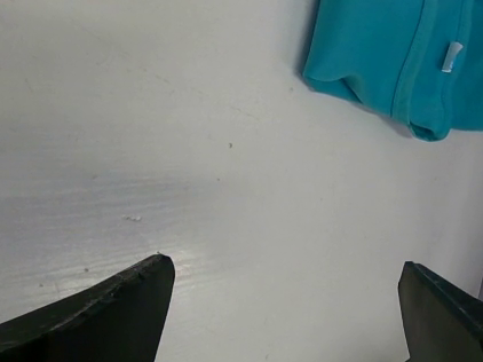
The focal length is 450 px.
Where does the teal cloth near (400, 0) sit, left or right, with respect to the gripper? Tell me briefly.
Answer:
Right.
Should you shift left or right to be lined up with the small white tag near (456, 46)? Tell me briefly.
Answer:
Going by the photo, right.
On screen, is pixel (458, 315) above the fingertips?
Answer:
Nope.
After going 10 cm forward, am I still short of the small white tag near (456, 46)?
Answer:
yep
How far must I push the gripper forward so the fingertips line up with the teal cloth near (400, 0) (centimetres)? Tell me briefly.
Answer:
About 24.0 cm along the axis.
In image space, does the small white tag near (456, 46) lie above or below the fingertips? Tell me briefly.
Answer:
In the 2D image, the small white tag near (456, 46) is above the fingertips.
